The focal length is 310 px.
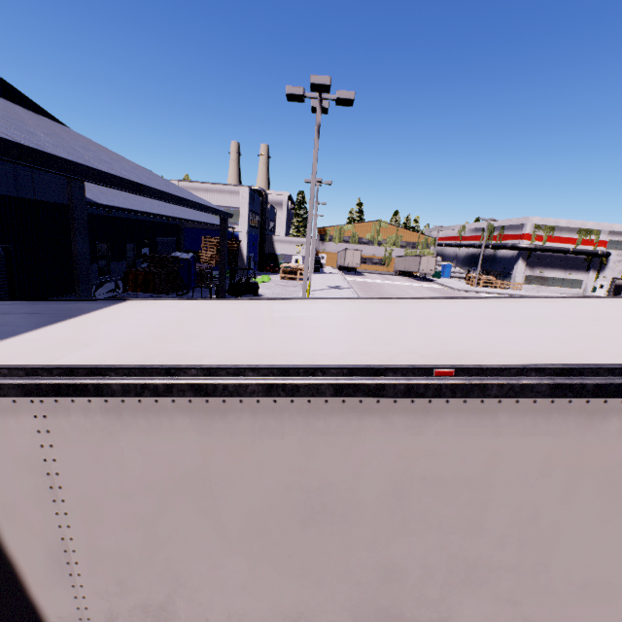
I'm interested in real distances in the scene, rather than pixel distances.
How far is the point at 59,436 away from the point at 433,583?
3124 mm

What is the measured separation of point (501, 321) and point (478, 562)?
2.21 meters

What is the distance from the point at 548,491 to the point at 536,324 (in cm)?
163

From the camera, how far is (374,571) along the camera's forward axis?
250cm

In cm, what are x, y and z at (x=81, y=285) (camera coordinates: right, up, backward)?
(-934, 105, -1264)

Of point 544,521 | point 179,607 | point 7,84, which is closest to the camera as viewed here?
point 544,521

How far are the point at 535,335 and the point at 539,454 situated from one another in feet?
3.56

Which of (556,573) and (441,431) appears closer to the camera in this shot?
(441,431)

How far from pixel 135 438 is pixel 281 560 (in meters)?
1.51

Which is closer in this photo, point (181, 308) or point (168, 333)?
point (168, 333)

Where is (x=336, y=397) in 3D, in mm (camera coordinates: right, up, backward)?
(180, -609, -2176)

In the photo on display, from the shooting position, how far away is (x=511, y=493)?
7.61 feet

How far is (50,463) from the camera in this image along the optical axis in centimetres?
233

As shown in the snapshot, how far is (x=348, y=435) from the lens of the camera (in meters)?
2.24

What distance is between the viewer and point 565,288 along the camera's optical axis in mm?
48250

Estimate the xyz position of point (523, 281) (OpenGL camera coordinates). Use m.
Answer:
(32.86, 4.59, -48.12)

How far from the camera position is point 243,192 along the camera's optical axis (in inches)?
1383

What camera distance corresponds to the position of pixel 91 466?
91.7 inches

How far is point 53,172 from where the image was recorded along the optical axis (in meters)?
4.12

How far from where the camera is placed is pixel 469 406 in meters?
2.17

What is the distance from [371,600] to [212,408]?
6.91ft

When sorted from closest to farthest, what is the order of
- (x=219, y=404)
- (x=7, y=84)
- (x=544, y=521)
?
1. (x=219, y=404)
2. (x=544, y=521)
3. (x=7, y=84)
